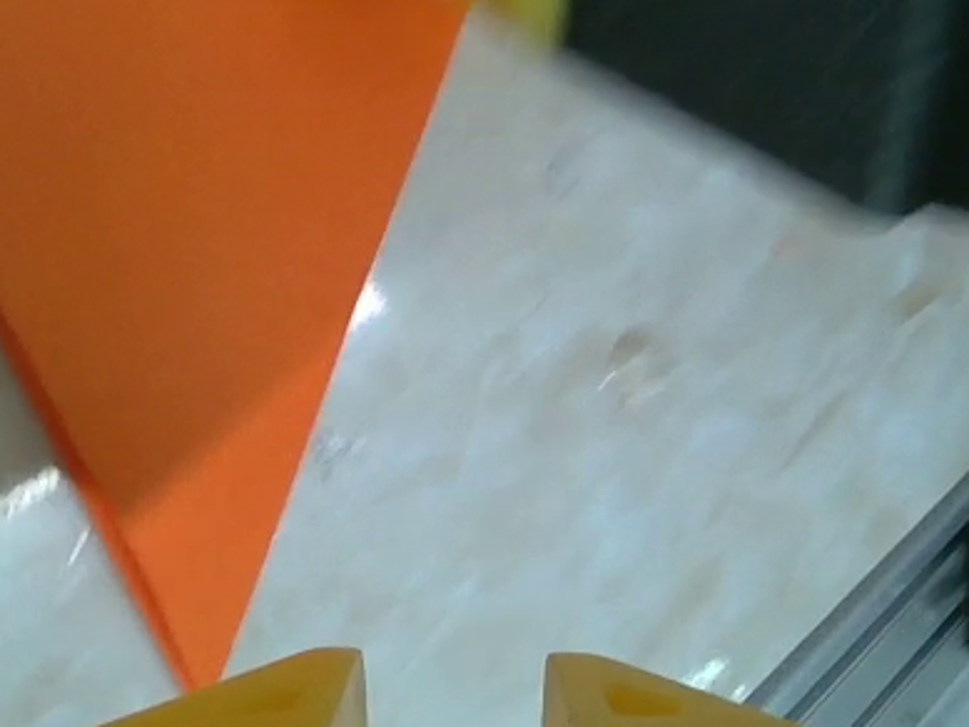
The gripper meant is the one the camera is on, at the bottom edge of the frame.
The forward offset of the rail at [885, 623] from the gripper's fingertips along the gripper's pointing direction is 14.1 centimeters.
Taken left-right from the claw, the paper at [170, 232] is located 3.4 centimeters to the left.
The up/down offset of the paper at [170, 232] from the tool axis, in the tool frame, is 3.2 centimeters up.
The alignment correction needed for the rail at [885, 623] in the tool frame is 12.0 centimeters to the right and 11.9 centimeters down.
